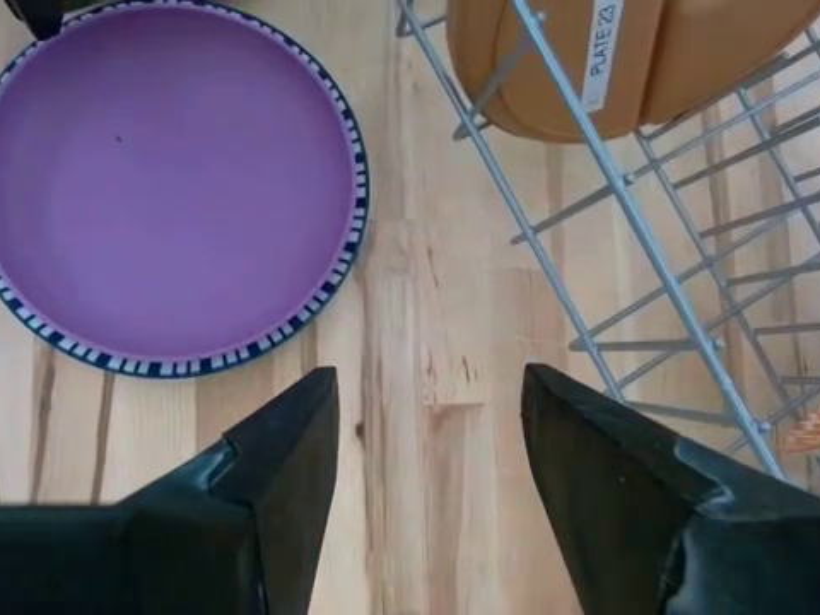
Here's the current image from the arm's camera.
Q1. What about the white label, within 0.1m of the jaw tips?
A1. no

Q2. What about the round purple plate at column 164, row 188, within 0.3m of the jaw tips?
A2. yes

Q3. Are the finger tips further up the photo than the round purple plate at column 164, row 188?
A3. no

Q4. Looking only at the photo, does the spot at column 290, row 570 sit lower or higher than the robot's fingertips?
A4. lower

